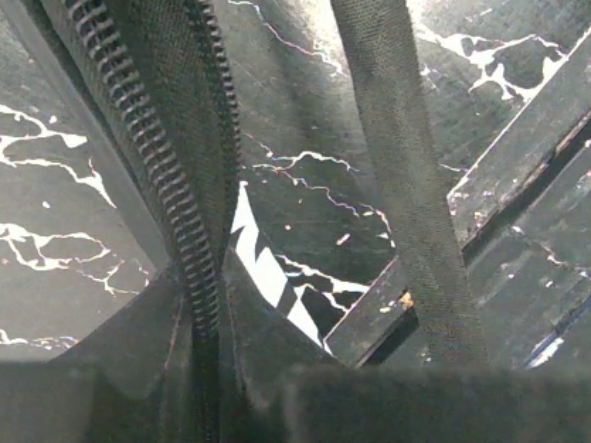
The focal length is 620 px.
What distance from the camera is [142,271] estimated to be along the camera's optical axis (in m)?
0.279

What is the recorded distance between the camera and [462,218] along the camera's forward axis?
0.968 feet

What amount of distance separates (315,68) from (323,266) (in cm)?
9.3

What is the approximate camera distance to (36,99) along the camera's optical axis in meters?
0.235

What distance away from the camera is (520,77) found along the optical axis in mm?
264

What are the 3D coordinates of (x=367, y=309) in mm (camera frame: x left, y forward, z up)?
(-34, 308, -42)

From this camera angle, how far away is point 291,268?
0.289 metres

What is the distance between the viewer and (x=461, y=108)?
0.266m

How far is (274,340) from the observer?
8.9cm

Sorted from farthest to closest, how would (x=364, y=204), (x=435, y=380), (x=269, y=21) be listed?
(x=364, y=204), (x=269, y=21), (x=435, y=380)

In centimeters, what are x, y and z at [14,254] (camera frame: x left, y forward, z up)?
(12.6, 26.4, -1.5)

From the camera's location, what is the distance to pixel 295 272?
0.953 ft

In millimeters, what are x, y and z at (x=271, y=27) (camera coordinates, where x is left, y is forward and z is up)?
(10, 238, 76)

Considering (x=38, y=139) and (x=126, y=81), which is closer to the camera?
(x=126, y=81)

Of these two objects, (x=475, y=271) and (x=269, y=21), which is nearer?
(x=269, y=21)

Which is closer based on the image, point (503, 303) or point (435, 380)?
point (435, 380)

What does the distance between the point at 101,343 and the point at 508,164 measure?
0.781ft

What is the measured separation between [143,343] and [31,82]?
18.5 cm

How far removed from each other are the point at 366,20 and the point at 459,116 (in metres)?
0.061

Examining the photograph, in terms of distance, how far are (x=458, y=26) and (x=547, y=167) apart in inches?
3.24

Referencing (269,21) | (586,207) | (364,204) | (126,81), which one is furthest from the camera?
(586,207)

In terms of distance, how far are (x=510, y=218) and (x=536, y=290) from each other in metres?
0.043

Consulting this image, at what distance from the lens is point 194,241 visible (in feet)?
0.331
